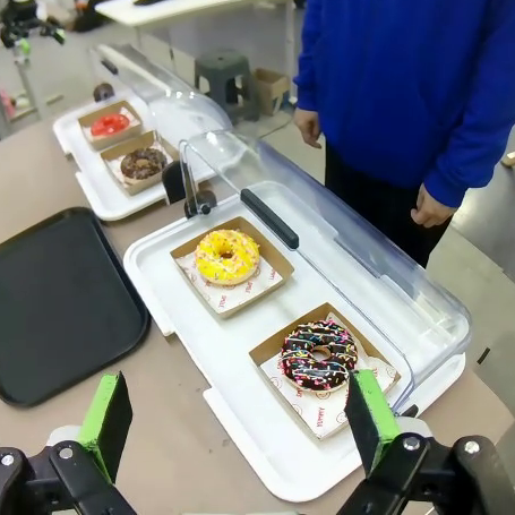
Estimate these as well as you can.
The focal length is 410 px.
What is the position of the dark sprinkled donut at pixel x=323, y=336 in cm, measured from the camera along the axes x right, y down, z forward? 7.2, 10.4, 49.0
